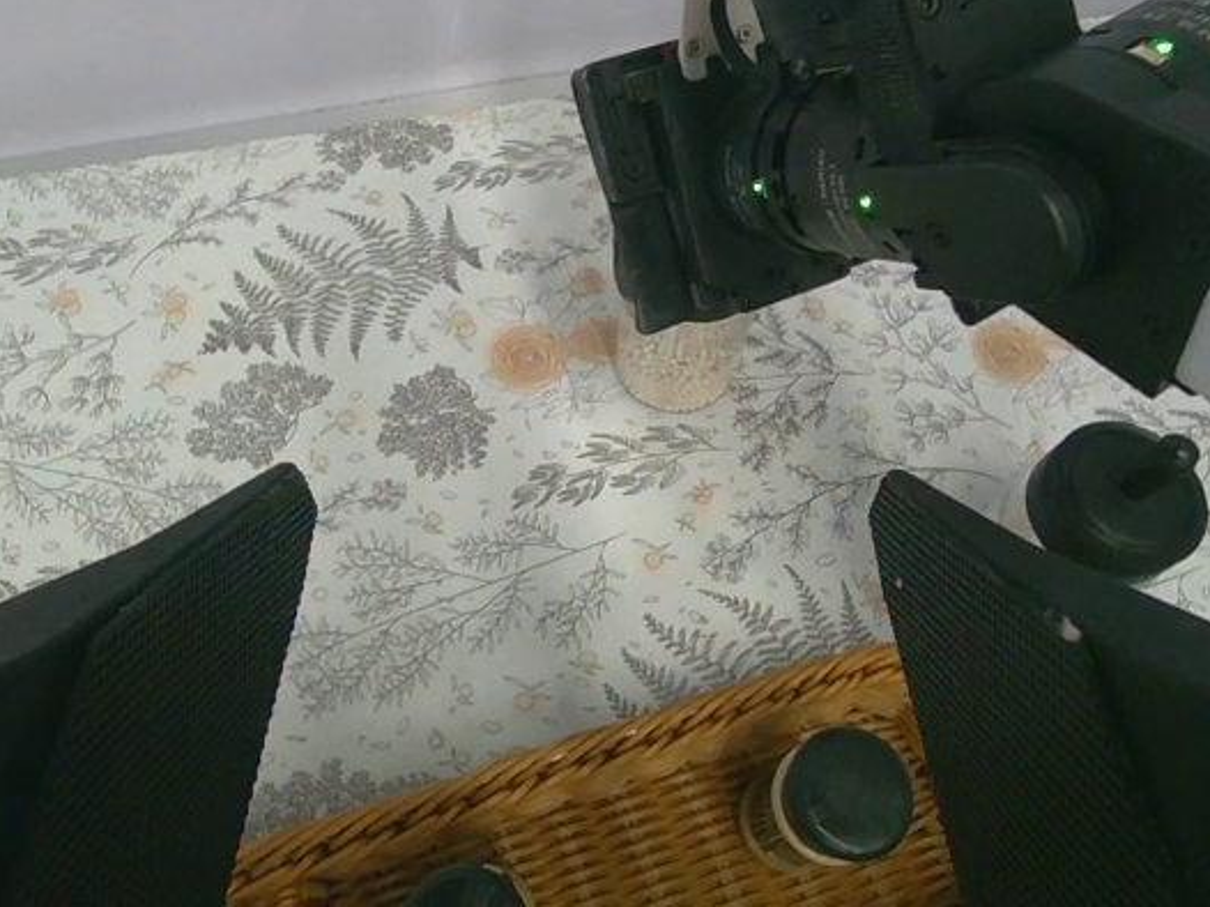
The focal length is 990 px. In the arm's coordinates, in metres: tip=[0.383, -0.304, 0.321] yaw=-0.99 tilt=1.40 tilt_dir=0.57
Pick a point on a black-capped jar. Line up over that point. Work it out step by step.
Black-capped jar: pixel (831, 809)
Going straight down, the gripper lands at: (563, 755)
Gap right in the picture ≈ 0.086 m
Gap up in the picture ≈ -0.024 m
Picture right, in the arm's axes = (cos(yaw), sin(yaw)) = (cos(-0.99), sin(-0.99)) = (0.549, -0.836)
Picture up, in the arm's axes = (-sin(yaw), cos(yaw)) = (0.836, 0.549)
Move = gap right * picture right + gap up * picture up = 0.086 * (0.549, -0.836) + (-0.024) * (0.836, 0.549) = (0.027, -0.085) m
New position = tip + move = (0.383, -0.304) + (0.027, -0.085) = (0.410, -0.389) m
Distance to move = sqrt(0.027^2 + (-0.085)^2) = 0.089 m
Lined up to begin with (within 0.02 m)? 0.089 >= 0.02, so no
